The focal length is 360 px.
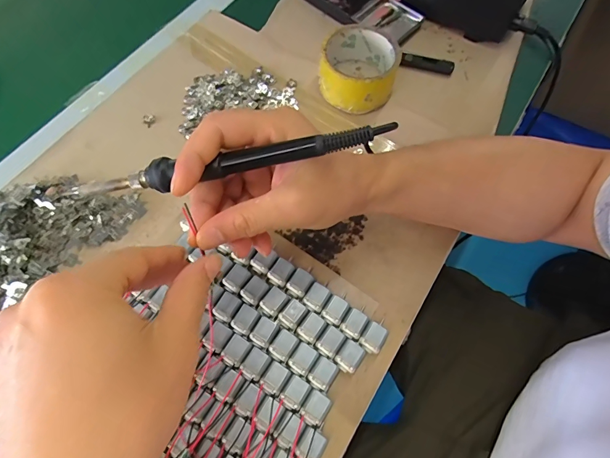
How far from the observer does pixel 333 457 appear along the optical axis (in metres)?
0.278

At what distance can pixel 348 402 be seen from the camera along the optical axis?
29.4 centimetres

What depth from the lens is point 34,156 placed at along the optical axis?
0.375 metres

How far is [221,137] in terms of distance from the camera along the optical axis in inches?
8.39

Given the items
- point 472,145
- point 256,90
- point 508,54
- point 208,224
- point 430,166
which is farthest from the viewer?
point 508,54

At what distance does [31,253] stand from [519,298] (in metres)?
1.192

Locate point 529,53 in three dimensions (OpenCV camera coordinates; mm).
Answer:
(290, -226, 460)

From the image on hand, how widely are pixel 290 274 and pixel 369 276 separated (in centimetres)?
7.5

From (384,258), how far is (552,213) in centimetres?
14.6

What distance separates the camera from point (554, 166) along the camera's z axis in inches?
11.99

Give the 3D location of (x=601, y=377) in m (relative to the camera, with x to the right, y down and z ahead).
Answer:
(0.234, 0.117, 0.281)

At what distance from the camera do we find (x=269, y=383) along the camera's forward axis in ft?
0.934

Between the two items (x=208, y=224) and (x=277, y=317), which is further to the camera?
(x=277, y=317)

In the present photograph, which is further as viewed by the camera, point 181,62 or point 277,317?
point 181,62

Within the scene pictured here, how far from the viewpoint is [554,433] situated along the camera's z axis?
301 mm

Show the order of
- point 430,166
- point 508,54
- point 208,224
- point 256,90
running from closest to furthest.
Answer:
1. point 208,224
2. point 430,166
3. point 256,90
4. point 508,54

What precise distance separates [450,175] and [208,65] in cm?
32.0

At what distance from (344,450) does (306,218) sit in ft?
0.624

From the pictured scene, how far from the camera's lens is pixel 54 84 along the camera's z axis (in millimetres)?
1116

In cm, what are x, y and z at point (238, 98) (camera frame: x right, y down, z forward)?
(-7.5, -14.6, 39.9)

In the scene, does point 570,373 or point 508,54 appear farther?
point 508,54

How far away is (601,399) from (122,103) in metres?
0.530

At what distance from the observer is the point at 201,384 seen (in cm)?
28.1
